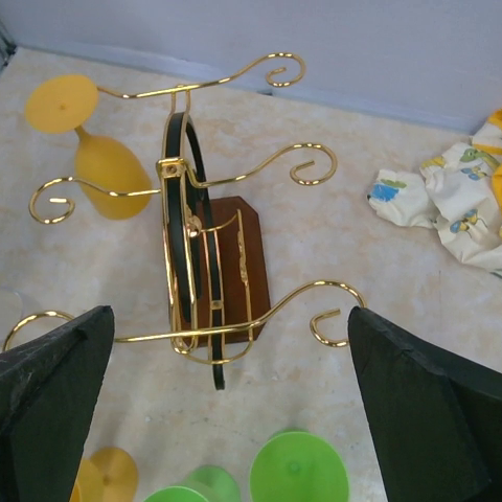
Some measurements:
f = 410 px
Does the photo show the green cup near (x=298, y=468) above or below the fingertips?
below
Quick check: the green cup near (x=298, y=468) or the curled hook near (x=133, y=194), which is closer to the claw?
green cup
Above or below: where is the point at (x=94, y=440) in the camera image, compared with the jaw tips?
below
